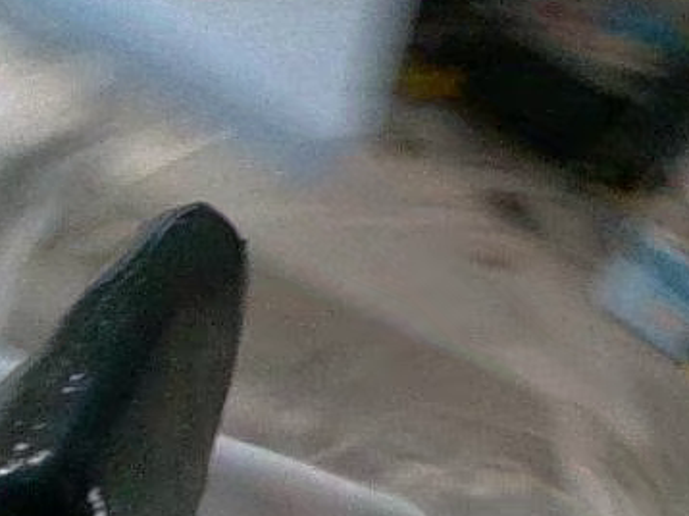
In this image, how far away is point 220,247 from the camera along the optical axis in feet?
0.304

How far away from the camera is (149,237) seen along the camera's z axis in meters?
0.087

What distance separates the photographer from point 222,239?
95 mm

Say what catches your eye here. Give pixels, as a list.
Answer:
- blurred counter (370, 345)

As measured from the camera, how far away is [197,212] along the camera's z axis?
3.83 inches
